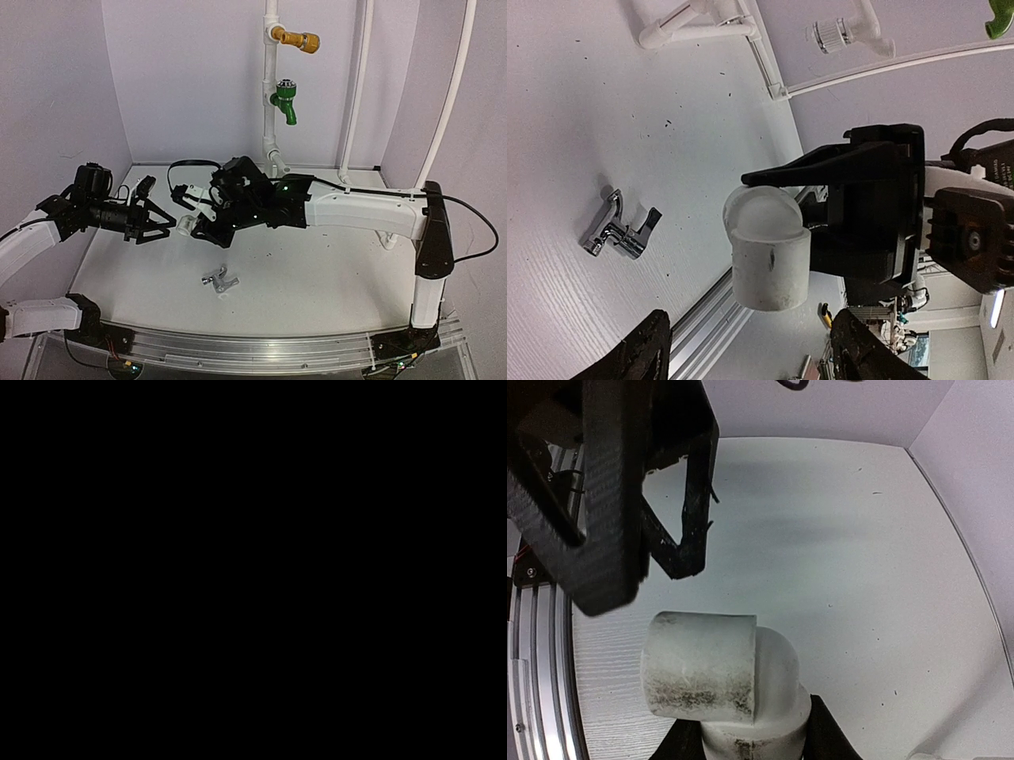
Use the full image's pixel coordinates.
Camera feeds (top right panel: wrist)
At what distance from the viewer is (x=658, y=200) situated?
339 mm

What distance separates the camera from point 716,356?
361mm

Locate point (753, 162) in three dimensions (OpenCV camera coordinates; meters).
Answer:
(0.000, -0.047, 0.562)

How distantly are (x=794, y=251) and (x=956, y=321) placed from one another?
6.003 m

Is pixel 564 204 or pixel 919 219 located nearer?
pixel 919 219

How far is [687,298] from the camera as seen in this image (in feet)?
1.156

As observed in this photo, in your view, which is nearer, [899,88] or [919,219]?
[919,219]

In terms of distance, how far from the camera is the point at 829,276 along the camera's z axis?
2.807 ft

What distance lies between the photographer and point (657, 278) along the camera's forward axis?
12.45 inches

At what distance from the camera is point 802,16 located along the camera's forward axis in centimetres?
69.8

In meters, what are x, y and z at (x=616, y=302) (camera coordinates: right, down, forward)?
(-0.156, 0.133, 0.260)

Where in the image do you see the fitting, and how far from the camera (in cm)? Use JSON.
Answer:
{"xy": [767, 257], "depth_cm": 9.9}

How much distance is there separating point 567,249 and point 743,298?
0.221 metres

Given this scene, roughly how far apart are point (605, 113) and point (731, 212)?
25.2 centimetres

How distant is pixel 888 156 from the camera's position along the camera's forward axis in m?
0.126

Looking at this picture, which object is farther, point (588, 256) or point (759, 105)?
point (759, 105)

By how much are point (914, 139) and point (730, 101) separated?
1.417ft

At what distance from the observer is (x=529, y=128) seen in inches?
7.94
